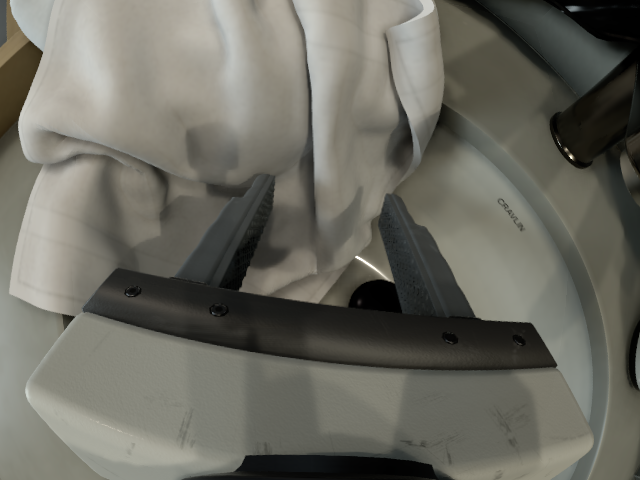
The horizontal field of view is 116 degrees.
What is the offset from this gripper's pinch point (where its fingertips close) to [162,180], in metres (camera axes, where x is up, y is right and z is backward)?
(0.018, -0.122, -0.006)

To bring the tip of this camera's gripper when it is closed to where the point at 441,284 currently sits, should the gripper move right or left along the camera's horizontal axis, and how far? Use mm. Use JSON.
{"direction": "right", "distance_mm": 41}

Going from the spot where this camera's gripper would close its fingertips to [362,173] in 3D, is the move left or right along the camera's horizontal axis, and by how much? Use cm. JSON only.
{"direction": "right", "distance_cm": 2.8}

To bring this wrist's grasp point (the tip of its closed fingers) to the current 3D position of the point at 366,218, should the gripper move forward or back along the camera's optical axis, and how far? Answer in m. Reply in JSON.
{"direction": "forward", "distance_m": 0.098}

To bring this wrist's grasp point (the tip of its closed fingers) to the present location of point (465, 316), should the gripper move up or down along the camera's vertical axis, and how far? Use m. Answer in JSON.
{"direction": "down", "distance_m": 0.052}

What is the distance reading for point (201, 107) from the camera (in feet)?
0.542

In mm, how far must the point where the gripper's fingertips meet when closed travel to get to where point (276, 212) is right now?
96

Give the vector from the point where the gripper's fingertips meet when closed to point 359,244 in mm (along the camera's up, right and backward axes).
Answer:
(-30, 31, -86)

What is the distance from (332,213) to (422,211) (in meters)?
0.112

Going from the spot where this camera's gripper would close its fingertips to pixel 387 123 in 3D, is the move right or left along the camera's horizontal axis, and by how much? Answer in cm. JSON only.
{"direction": "right", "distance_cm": 3.8}

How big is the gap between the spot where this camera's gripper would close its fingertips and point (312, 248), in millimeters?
113

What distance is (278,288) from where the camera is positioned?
1.024ft

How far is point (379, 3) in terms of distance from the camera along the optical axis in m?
0.152

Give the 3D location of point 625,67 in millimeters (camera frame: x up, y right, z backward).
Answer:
(111, 196, -113)

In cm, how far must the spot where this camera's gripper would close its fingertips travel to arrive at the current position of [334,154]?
3.2

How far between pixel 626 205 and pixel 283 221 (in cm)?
33.3

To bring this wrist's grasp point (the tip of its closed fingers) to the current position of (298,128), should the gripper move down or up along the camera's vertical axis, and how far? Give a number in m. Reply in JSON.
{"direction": "up", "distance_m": 0.043}

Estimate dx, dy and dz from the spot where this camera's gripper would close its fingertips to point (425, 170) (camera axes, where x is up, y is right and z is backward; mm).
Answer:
(34, 86, -52)

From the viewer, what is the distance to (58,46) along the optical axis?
4.66 inches

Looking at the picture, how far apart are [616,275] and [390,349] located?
244mm
